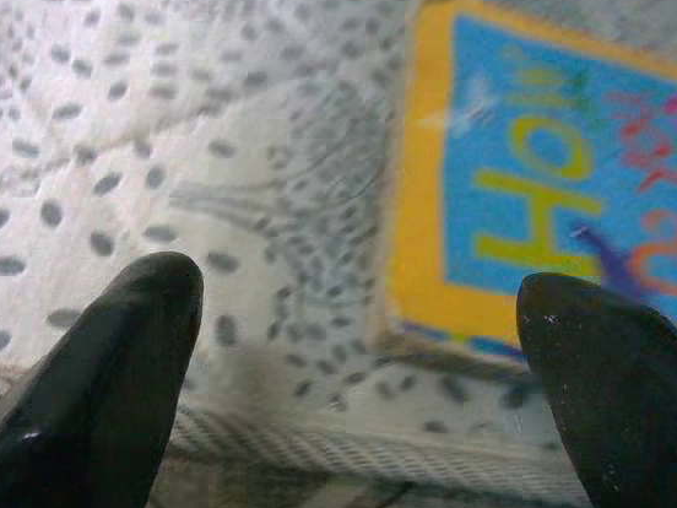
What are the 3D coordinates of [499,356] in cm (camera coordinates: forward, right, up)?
(13.0, 4.2, -2.6)

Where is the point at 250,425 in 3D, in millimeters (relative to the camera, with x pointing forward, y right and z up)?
(114, -20, -39)

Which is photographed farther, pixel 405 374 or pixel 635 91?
pixel 635 91

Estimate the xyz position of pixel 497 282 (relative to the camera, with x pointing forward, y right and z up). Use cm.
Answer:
(14.1, 4.5, -0.8)

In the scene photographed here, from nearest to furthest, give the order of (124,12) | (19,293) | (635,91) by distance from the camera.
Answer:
1. (19,293)
2. (124,12)
3. (635,91)

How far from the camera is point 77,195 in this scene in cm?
13.8

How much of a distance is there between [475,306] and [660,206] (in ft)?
0.281

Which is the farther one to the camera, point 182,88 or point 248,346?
point 182,88

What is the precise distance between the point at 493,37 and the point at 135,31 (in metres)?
0.142

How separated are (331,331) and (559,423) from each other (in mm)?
58

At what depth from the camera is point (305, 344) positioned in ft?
0.411

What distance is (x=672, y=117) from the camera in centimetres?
20.2

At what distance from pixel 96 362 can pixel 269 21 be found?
6.66 inches

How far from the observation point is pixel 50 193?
0.138 meters

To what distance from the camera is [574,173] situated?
173mm

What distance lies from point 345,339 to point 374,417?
0.021 meters

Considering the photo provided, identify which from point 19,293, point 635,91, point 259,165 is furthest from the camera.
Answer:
point 635,91

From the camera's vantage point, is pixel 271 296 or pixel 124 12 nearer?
pixel 271 296

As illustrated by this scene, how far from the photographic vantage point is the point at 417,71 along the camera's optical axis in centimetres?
19.0

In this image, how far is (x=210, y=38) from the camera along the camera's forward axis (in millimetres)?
184

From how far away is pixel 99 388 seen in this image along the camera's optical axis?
0.198 ft

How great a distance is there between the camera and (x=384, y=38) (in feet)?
0.663

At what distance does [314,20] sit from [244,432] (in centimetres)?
16.1
